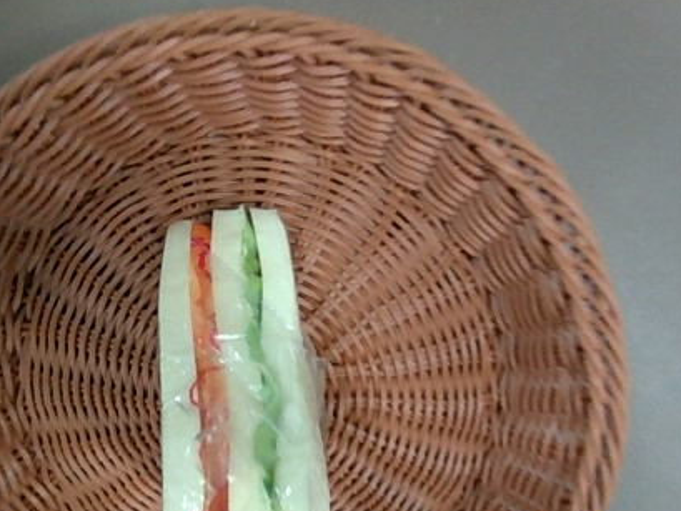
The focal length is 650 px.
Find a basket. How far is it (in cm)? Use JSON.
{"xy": [482, 268], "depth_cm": 27.6}
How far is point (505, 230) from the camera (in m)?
0.25
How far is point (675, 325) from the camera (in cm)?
29.6
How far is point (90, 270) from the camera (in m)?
0.28
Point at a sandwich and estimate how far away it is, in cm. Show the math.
Location: (235, 436)
Endpoints: (161, 419), (321, 417)
Apparent span = sqrt((321 - 161)^2 + (419 - 417)^2) = 160 px
Physical span ≈ 5.7 cm
Depth = focal length * physical span / apparent span = 650 * 5.7 / 160 = 23.2 cm
